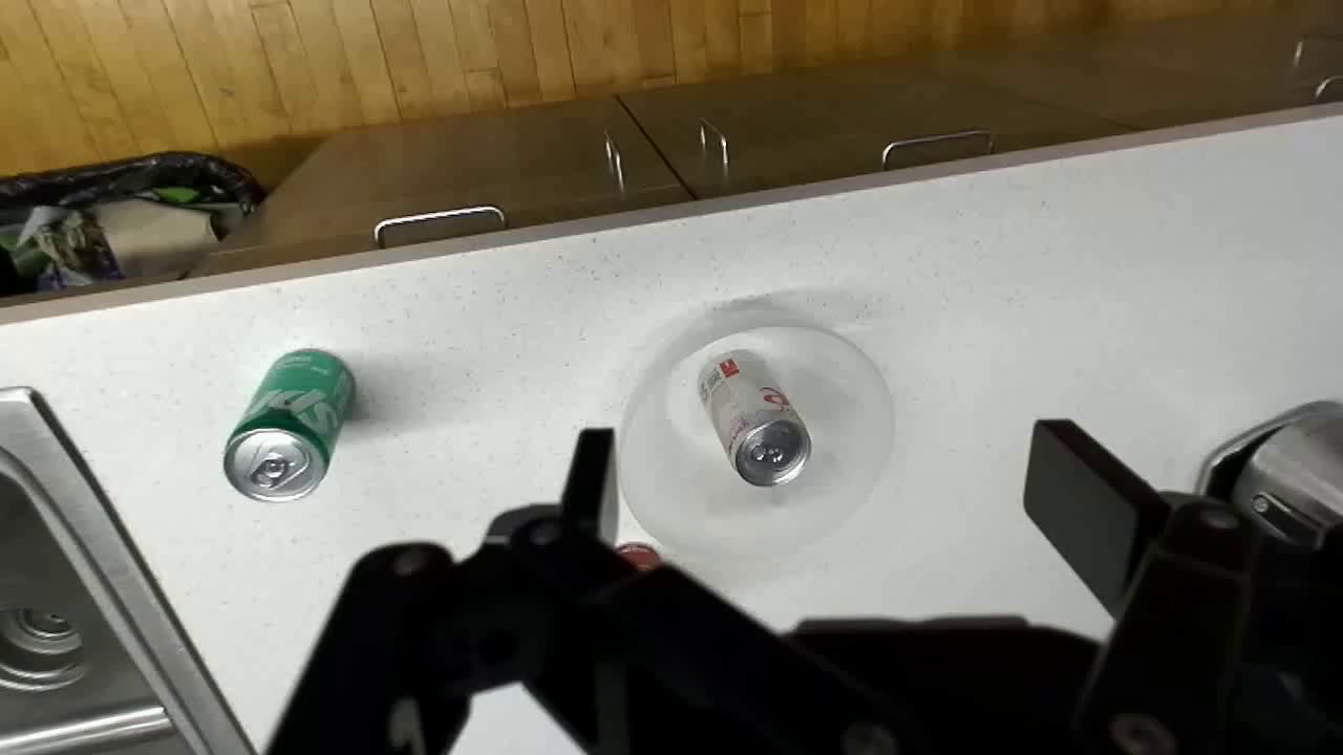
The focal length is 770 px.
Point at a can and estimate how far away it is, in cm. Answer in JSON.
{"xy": [281, 441], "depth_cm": 44.8}
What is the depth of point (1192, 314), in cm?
66.5
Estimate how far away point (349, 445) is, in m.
0.57
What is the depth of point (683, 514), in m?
0.64
